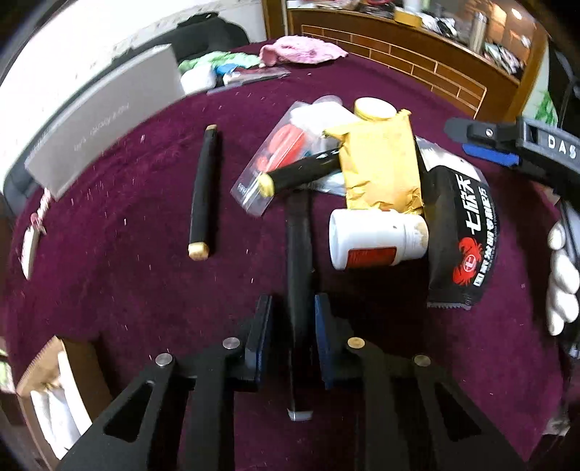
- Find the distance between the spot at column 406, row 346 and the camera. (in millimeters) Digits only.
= 111
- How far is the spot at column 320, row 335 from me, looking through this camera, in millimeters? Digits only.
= 85
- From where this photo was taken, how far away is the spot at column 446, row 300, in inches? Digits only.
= 4
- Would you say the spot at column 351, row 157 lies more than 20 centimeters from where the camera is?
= nope
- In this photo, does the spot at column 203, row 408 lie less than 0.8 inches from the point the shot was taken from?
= nope
